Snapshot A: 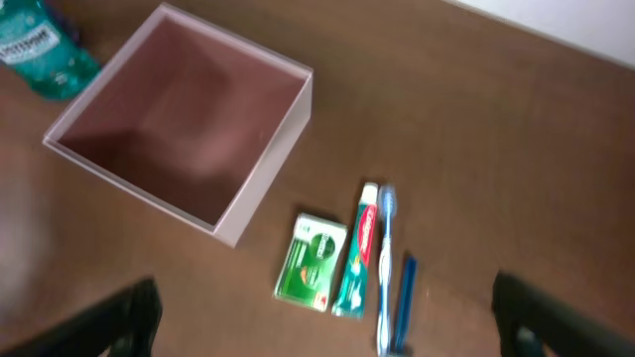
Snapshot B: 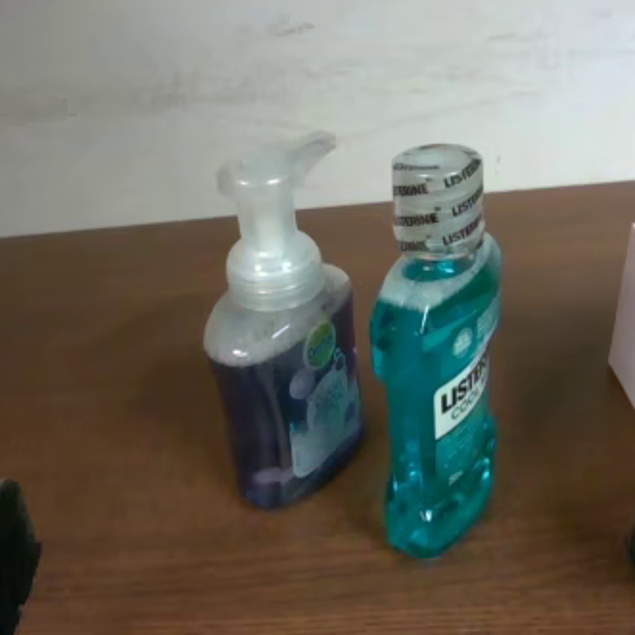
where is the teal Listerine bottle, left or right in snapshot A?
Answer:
Left.
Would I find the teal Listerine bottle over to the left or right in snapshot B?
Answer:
Right.
